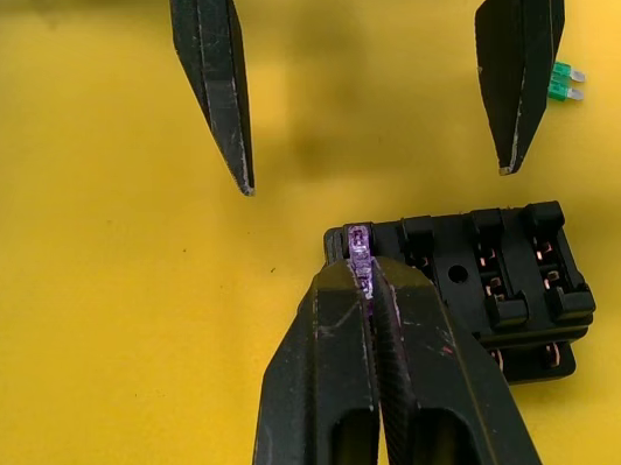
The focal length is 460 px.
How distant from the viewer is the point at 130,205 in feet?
0.50

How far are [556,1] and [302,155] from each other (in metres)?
0.09

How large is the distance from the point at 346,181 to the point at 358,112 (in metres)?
0.03

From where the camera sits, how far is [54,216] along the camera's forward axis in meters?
0.15

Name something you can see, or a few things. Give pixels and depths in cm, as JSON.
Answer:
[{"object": "green fuse", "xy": [566, 80], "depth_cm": 16.2}]

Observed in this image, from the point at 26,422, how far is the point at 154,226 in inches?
2.54

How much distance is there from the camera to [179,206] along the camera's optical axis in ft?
0.50

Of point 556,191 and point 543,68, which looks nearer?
point 543,68

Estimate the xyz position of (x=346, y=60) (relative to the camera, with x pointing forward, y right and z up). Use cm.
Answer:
(17.5, 1.4, 6.6)

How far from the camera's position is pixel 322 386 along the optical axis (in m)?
0.06

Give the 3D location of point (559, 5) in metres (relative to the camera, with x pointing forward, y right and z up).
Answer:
(0.114, 0.063, 0.058)

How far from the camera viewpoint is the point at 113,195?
15.5 cm

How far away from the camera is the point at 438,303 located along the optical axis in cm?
7.6

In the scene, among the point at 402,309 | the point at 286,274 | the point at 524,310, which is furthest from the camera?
the point at 286,274

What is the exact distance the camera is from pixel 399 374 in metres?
0.06

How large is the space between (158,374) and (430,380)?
0.09m

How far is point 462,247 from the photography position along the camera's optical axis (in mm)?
126

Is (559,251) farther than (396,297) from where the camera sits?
Yes
